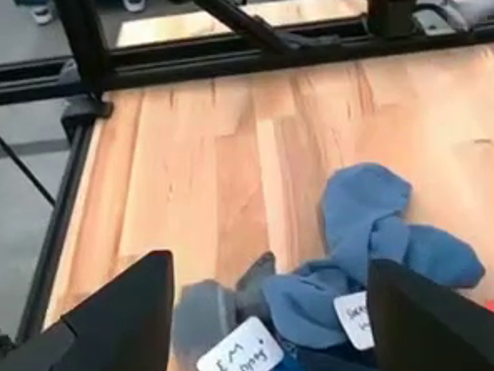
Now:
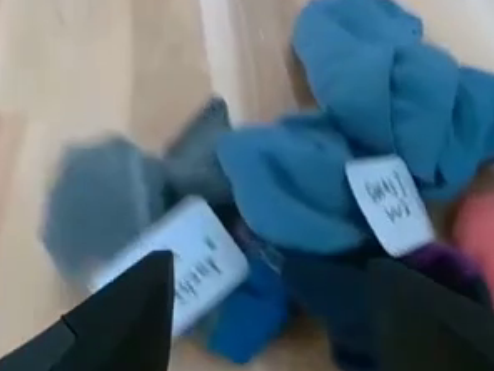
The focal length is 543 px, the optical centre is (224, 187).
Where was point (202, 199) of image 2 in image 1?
[257, 317]
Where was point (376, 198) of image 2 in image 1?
[353, 316]
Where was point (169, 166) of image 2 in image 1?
[239, 296]
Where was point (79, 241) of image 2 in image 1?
[188, 343]
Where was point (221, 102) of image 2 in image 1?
[270, 254]
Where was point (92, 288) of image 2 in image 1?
[196, 365]
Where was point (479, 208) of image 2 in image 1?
hidden
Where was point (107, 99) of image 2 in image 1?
[201, 245]
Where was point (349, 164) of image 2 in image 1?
[337, 297]
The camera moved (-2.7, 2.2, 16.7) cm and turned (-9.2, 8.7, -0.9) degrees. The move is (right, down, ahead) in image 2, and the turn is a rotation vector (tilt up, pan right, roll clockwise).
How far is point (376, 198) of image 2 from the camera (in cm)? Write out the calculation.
In image 1: (353, 316)
Lens distortion: small
Corrected for the turn = (353, 316) rotated by (9.2, -8.7, 0.9) degrees = (265, 226)
Parallax in x = 265 − 376 = -111 px
Pixels from centre = 265 − 224 = 41 px
Depth = (focal length × move right − pixels from centre × move ahead) ÷ parallax = (543 × (-2.7) − 41 × 16.7) ÷ (-111) = (-1466.1 − 684.7) ÷ (-111) = -2150.8 ÷ (-111) = 19.4 cm
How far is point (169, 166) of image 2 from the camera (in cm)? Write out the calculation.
In image 1: (239, 296)
Lens distortion: small
Corrected for the turn = (239, 296) rotated by (9.2, -8.7, 0.9) degrees = (156, 207)
Parallax in y = 207 − 166 = 41 px
Pixels from centre = 207 − 187 = 20 px
Depth = (focal length × move down − pixels from centre × move ahead) ÷ parallax = (543 × 2.2 − 20 × 16.7) ÷ 41 = (1194.6 − 334) ÷ 41 = 860.6 ÷ 41 = 21.0 cm
